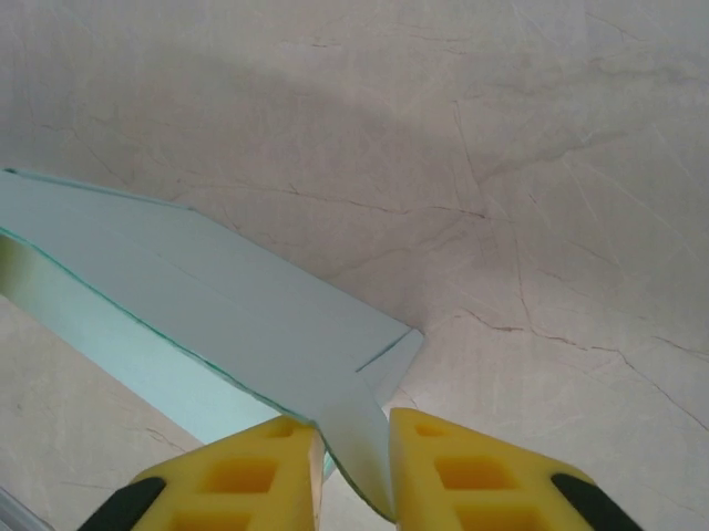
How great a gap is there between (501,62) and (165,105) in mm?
190

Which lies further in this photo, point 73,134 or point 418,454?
point 73,134

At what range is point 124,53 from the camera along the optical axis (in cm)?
27.0

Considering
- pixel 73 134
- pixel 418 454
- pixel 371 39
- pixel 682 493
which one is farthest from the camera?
pixel 73 134

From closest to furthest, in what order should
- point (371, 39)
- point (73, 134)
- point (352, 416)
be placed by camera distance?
point (352, 416), point (371, 39), point (73, 134)

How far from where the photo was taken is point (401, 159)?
0.22 m

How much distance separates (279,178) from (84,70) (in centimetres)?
16.1

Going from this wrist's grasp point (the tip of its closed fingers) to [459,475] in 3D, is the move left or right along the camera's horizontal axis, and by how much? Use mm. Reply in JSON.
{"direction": "right", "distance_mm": 17}

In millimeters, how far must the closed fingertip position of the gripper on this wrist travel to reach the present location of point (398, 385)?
120

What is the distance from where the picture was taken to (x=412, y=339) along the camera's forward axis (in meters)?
0.20

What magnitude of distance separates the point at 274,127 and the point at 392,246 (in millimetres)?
94

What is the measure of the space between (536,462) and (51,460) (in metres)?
0.32

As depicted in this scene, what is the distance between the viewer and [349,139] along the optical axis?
22.6 centimetres

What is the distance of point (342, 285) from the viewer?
0.22 metres

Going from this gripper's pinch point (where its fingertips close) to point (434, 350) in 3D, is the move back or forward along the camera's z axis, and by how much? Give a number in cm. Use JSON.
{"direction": "forward", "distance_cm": 11.7}

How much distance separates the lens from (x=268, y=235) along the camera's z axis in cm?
23.7

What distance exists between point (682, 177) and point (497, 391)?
0.12m

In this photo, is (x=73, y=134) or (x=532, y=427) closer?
(x=532, y=427)

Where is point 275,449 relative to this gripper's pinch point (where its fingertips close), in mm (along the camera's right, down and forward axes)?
(-14, -5, -21)

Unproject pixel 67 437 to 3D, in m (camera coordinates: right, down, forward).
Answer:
(-0.178, 0.108, 0.272)

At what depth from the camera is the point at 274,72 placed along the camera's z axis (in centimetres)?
24.0

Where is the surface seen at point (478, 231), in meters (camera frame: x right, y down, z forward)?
(0.061, -0.017, 0.206)

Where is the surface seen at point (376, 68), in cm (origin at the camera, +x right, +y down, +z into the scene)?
(1.4, -10.3, 22.3)

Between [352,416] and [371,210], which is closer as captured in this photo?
[352,416]

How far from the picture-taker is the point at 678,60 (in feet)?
0.61

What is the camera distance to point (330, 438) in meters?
0.09

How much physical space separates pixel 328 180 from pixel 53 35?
224 millimetres
